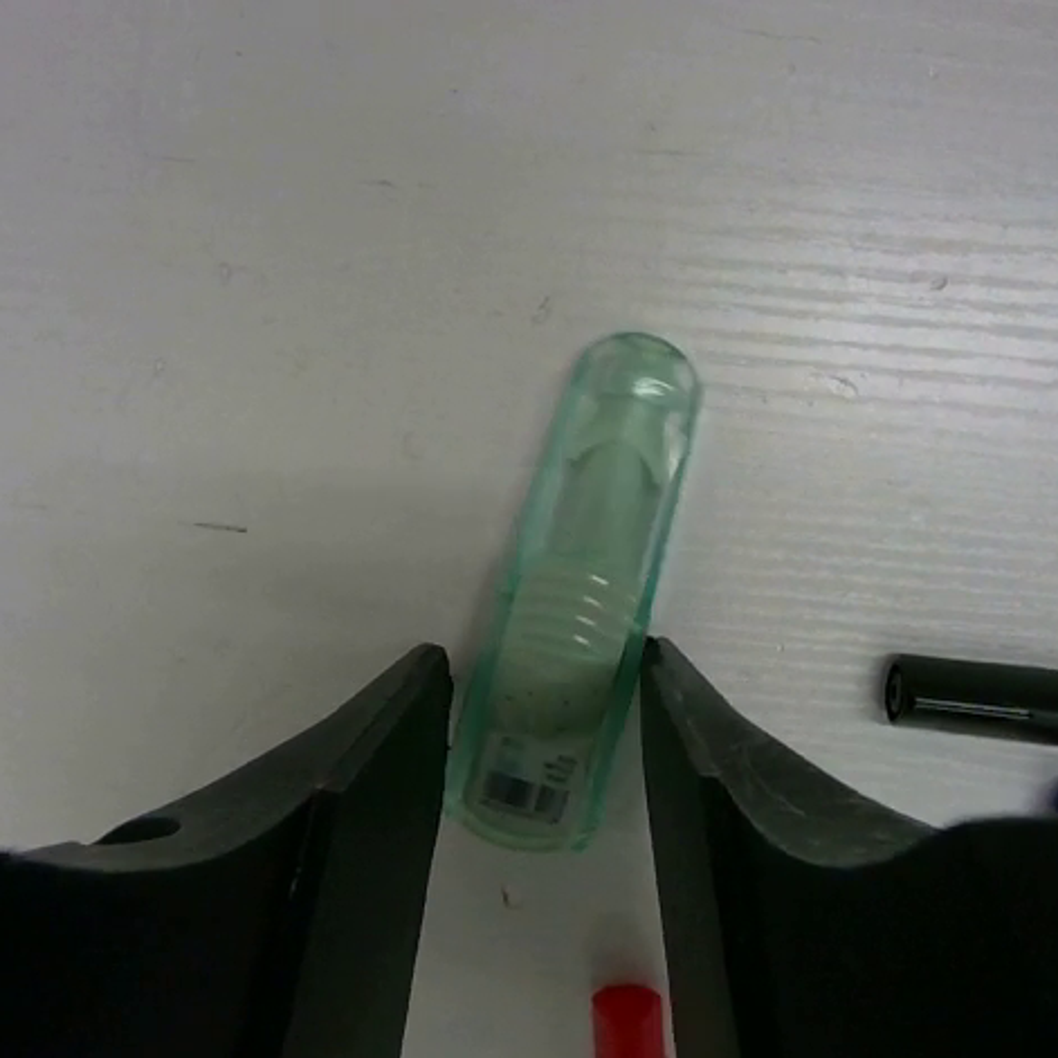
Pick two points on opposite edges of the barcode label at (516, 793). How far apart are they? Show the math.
Physical size: about 1.4 cm
Edges: (483, 784), (565, 808)
Apparent size = sqrt((565 - 483)^2 + (808 - 784)^2) = 85 px
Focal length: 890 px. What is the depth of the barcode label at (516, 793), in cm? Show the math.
Distance = focal length * physical size / apparent size = 890 * 1.4 / 85 = 14.7 cm
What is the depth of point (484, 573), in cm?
15.4
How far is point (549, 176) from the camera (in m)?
0.148
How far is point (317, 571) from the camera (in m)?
0.156
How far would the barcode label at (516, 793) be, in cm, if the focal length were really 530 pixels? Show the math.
Distance = focal length * physical size / apparent size = 530 * 1.4 / 85 = 8.7 cm
